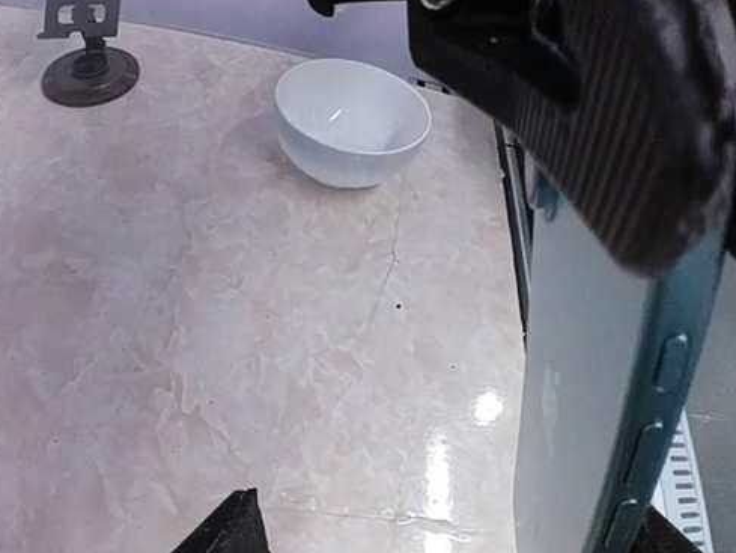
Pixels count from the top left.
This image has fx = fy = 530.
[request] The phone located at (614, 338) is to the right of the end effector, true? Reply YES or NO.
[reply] YES.
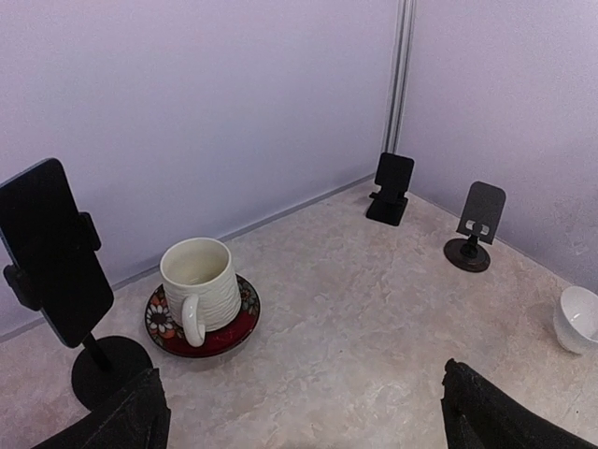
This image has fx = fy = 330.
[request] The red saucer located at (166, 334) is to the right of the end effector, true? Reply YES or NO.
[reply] NO.
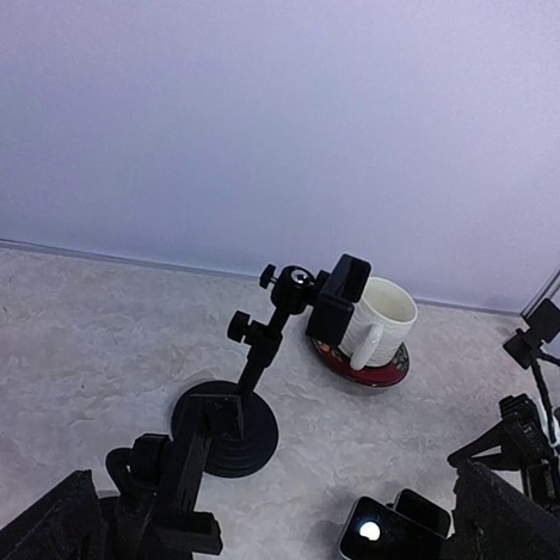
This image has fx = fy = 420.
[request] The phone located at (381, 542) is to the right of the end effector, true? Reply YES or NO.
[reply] YES.
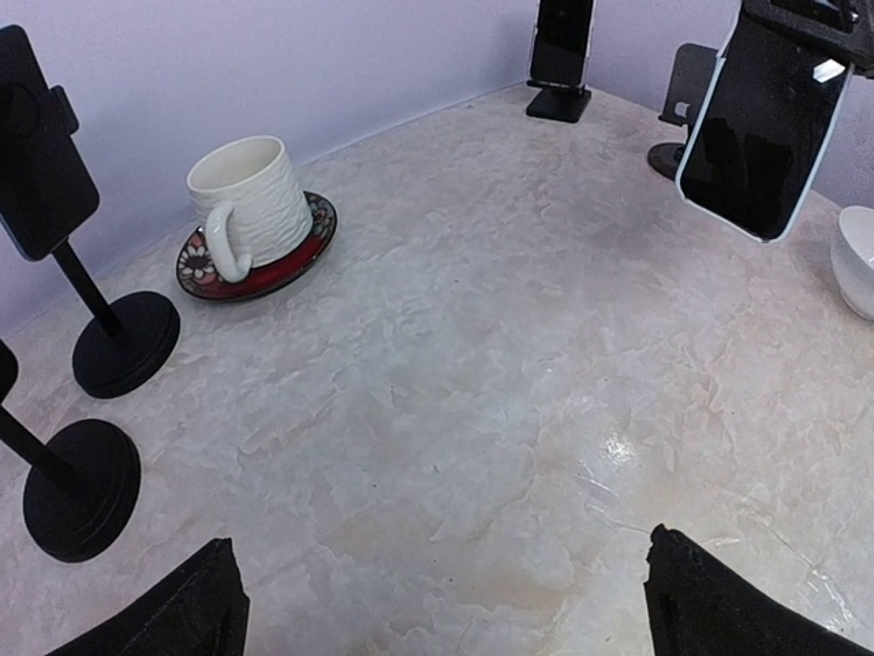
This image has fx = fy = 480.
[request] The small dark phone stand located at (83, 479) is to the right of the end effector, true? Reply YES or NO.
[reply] NO.
